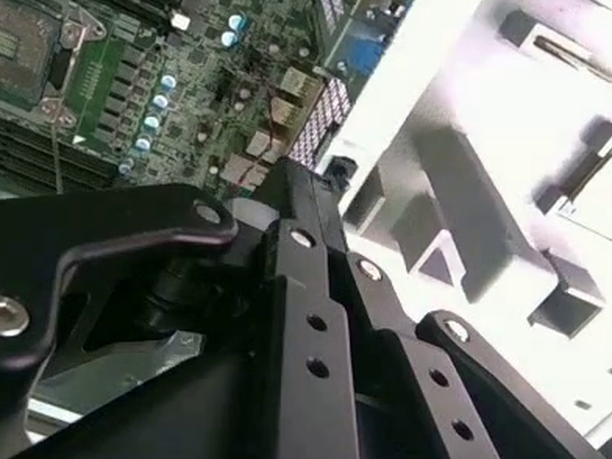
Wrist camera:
How far does pixel (74, 242) lie from the point of view of this shot?
8.4 cm
What distance is pixel (480, 378) from the camera at?
10.8 cm
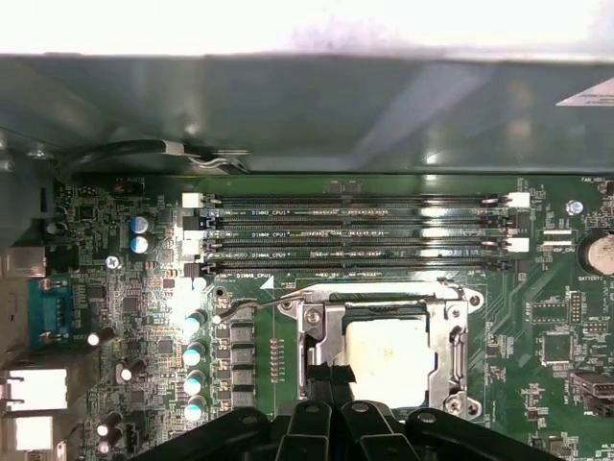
How far does pixel (360, 98) lie from the point of view of this shot?
8.7 cm
What distance is pixel (72, 166) from the camera at?
12.1 cm
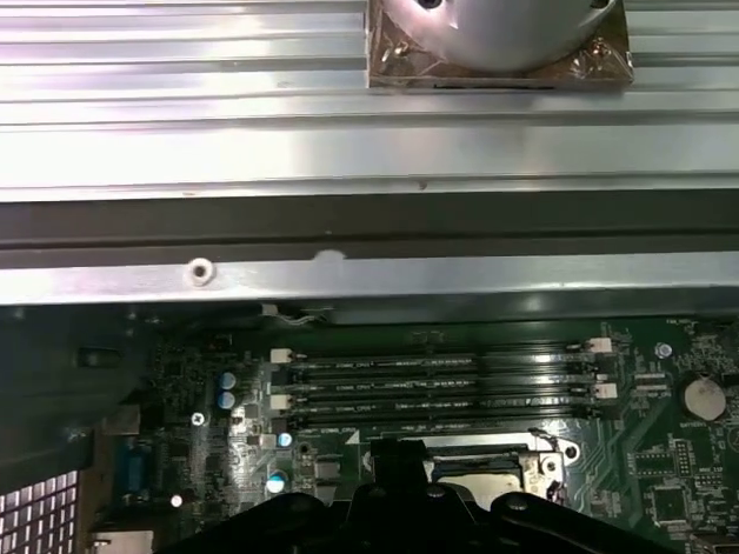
How far does pixel (568, 485) lie from the point of view of this shot?
22.0 cm
What distance is pixel (440, 469) from the camera at?
21.5 cm
